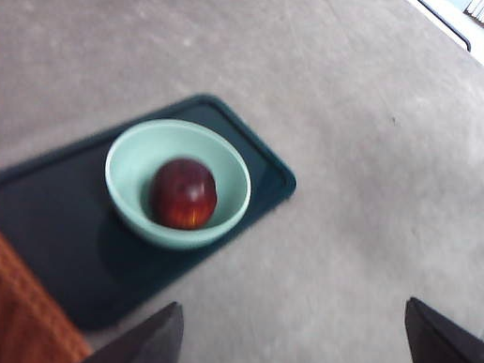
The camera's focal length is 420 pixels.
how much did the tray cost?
can't tell from a photo
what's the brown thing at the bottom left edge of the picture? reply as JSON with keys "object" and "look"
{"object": "unclear, cut off by the frame", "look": "reddish-brown with a straight slanted edge"}
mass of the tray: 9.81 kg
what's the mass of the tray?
The tray's mass is given as 9.81 kg.
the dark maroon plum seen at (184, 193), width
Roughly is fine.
About 5 centimetres across.
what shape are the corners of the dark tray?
rounded
